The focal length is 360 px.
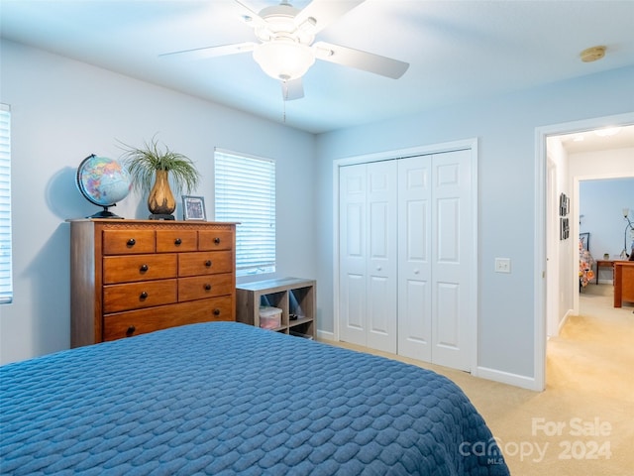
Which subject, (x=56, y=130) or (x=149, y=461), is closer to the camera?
(x=149, y=461)

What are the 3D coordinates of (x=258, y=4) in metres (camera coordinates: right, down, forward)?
(-0.30, -1.17, 1.81)

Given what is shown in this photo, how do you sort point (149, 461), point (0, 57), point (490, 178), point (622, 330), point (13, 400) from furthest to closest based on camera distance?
point (622, 330), point (490, 178), point (0, 57), point (13, 400), point (149, 461)

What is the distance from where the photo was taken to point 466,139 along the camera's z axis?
3.32 metres

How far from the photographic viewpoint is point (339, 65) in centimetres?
251

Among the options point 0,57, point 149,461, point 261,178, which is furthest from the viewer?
point 261,178

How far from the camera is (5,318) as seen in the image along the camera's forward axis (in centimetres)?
220

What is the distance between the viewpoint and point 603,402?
8.95 ft

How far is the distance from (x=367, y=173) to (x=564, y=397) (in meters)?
2.67

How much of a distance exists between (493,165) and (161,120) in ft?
9.31

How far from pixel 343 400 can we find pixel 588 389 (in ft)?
9.59

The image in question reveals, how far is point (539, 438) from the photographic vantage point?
7.47 feet

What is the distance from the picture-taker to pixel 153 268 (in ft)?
7.84

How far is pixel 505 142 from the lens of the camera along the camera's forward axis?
123 inches

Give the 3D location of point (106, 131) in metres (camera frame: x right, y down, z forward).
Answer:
(-1.52, -0.77, 2.61)

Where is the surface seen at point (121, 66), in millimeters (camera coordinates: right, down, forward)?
(-1379, -1205, 2553)

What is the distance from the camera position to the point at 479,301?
3.26m

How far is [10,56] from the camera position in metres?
2.20

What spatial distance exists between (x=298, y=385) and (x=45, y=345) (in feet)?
6.77

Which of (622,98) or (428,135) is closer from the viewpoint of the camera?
(622,98)

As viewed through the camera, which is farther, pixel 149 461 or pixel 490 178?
pixel 490 178

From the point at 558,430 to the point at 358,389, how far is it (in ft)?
6.60

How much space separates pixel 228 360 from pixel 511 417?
2.18 meters
